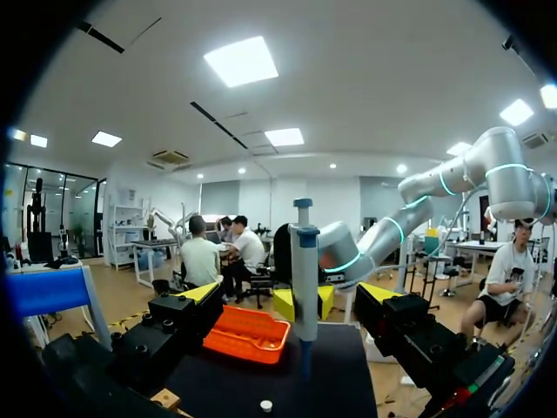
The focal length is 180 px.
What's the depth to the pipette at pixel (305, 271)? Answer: Somewhere near 0.16 m.
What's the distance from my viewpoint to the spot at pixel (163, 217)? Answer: Approximately 2.32 m.
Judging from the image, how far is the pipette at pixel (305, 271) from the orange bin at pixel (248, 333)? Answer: ~0.50 m
